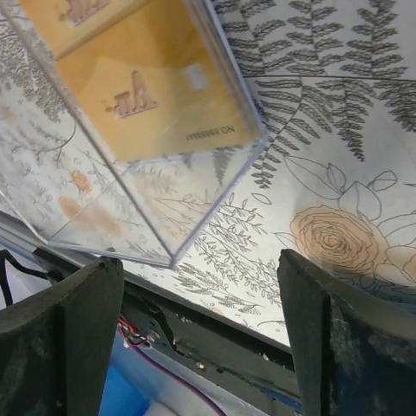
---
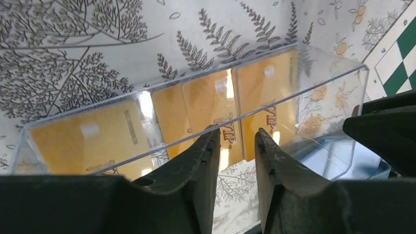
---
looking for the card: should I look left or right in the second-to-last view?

Left.

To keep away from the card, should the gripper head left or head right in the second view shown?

Right.

